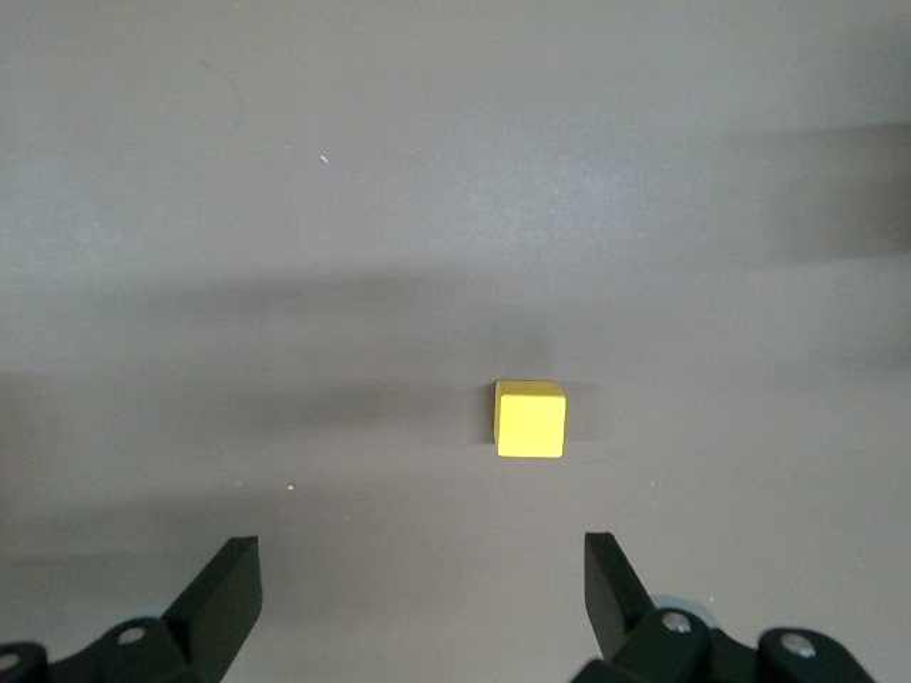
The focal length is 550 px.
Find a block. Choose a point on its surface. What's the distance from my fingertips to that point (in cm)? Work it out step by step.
Where the fingertips would meet: pixel (422, 544), depth: about 16.4 cm
Block: pixel (530, 421), depth: about 41.7 cm
Forward = object depth - fingertip depth = 41.7 - 16.4 = 25.3 cm
Right of the fingertips: about 6.4 cm
Down from the fingertips: about -0.1 cm
Straight-line distance = sqrt(forward^2 + right^2 + down^2) = sqrt(25.3^2 + 6.4^2 + (-0.1)^2) = 26.1 cm
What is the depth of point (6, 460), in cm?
46.9
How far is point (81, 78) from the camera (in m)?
0.417
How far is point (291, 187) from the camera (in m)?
0.431
